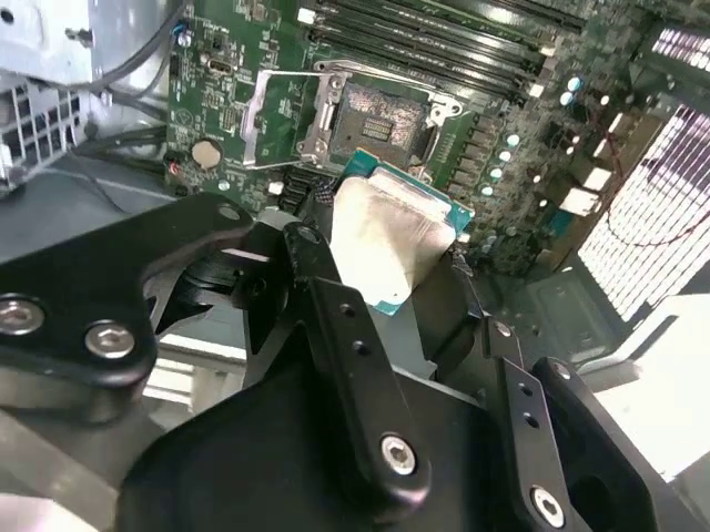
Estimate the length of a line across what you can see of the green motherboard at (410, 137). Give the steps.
True size ~ 30.2 cm
Edge pixels: (169, 137), (599, 137)
Size in pixels = 599 - 169 = 430 px
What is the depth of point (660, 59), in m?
0.255
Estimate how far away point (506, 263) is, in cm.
37.2
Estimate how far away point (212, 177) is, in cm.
33.2
